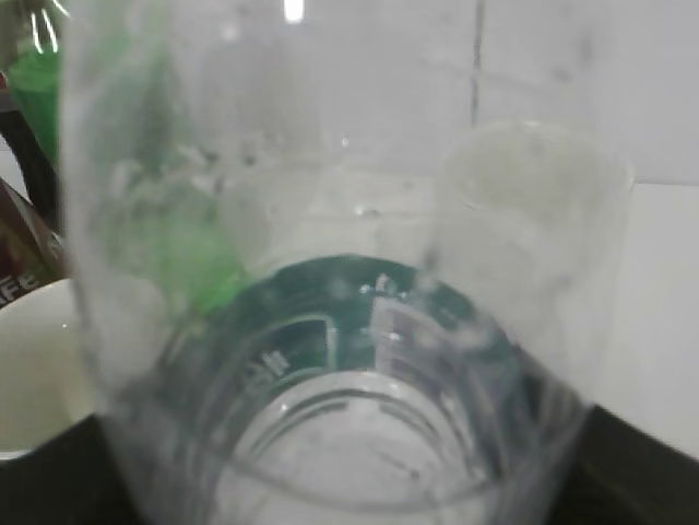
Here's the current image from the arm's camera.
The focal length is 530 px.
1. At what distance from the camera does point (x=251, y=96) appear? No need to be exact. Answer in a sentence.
Measured from the camera, point (x=251, y=96) is 341 millimetres away.
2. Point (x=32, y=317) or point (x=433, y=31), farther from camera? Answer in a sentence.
Of point (x=32, y=317) and point (x=433, y=31), the one sitting further away is point (x=433, y=31).
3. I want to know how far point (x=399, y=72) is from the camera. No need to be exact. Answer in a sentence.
The z-distance from the camera to point (x=399, y=72) is 334 millimetres.
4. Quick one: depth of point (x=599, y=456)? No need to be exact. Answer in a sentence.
From the viewpoint of this photo, point (x=599, y=456) is 67 millimetres away.
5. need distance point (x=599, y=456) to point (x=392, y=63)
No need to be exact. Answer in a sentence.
As the crow flies, point (x=599, y=456) to point (x=392, y=63) is 299 millimetres.
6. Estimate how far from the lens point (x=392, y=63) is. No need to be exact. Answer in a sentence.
The camera sees point (x=392, y=63) at a depth of 332 millimetres.
